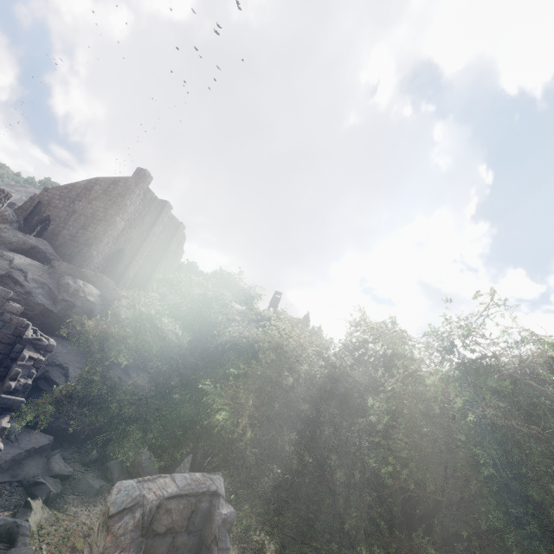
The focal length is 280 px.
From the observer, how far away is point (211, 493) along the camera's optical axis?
122 inches

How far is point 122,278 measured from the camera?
98.3ft

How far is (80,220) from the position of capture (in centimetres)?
2764

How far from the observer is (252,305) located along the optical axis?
11148 millimetres

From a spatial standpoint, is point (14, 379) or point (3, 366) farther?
point (3, 366)

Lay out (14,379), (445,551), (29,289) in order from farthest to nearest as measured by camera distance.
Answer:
(29,289), (14,379), (445,551)

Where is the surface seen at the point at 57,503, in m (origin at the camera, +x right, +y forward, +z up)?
(-9.38, 11.84, -9.68)

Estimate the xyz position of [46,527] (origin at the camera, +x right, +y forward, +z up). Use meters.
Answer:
(-8.73, 10.48, -9.48)

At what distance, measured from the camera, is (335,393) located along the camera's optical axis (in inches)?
256

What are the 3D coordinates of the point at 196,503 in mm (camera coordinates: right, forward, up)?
(-857, 2965, -2423)

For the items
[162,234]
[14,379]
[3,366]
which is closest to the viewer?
[14,379]

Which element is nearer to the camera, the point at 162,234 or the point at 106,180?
the point at 106,180

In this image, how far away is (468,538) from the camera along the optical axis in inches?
215

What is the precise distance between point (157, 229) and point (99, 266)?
8.13 metres

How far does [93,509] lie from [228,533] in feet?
47.0

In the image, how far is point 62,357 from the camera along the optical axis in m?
17.5

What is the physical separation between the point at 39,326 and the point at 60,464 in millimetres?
9656

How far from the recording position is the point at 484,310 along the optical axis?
304cm

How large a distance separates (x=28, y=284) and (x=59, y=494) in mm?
13135

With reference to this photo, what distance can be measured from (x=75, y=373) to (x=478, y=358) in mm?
21059

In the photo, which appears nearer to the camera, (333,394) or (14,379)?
(333,394)

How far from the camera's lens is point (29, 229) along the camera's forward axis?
27797 millimetres

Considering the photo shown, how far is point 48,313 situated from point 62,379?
200 inches
